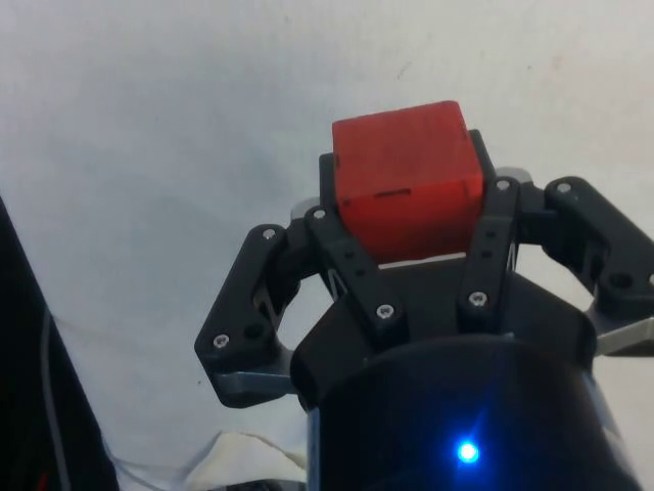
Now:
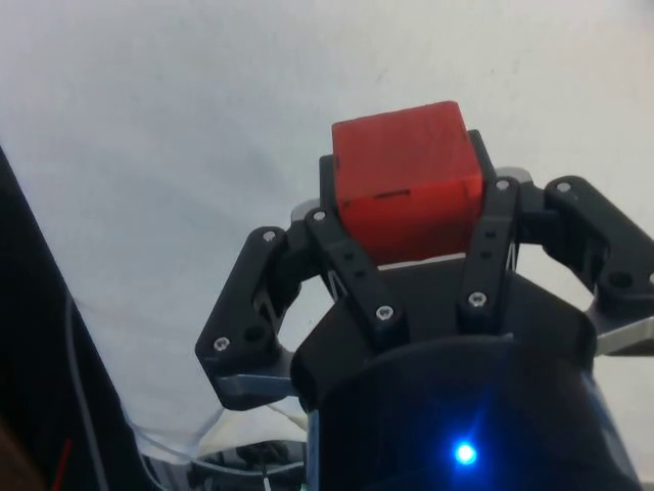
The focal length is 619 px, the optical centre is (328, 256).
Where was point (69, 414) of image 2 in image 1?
[48, 446]
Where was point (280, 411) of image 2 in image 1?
[276, 447]
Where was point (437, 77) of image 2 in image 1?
[467, 68]
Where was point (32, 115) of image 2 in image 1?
[10, 103]
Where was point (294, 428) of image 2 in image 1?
[290, 465]
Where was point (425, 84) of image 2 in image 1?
[453, 76]
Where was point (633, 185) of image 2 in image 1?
out of view
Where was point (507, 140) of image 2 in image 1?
[541, 143]
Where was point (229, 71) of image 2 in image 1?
[233, 56]
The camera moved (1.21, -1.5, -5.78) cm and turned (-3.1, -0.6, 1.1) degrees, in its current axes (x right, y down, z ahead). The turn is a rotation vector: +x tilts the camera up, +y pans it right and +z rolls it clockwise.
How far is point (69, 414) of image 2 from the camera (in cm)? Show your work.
In image 1: (48, 446)
Lens distortion: small
Corrected for the turn = (48, 446) rotated by (3.1, 0.6, -1.1) degrees = (63, 414)
Disparity in x = 63 − 69 = -6 px, too small to triangulate
Depth ≈ 110.2 cm
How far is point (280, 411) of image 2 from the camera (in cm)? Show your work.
In image 1: (276, 447)
Lens distortion: small
Corrected for the turn = (276, 447) rotated by (3.1, 0.6, -1.1) degrees = (287, 412)
Disparity in x = 287 − 280 = 7 px, too small to triangulate
Depth ≈ 76.6 cm
